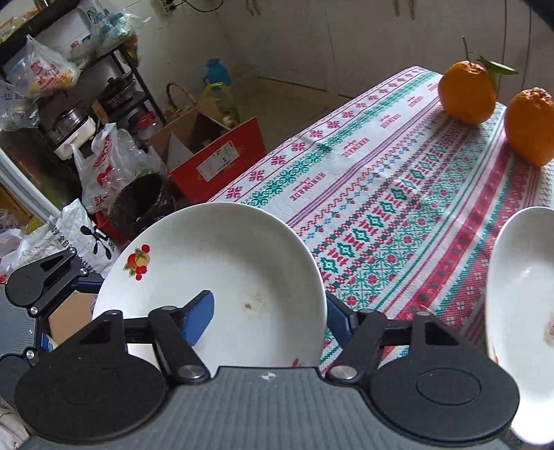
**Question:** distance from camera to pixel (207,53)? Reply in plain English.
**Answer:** I'd say 133.8 cm.

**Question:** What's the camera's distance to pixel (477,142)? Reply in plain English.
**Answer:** Pixel (477,142) sits about 20.7 cm away.

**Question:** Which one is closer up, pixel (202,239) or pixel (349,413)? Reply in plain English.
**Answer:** Pretty sure it's pixel (349,413).

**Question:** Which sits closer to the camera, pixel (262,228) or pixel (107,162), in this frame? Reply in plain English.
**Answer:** The nearer one is pixel (262,228).

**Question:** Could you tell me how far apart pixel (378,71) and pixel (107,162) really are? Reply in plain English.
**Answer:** ~121.9 cm

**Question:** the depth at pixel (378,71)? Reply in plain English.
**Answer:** 85.4 cm, roughly.

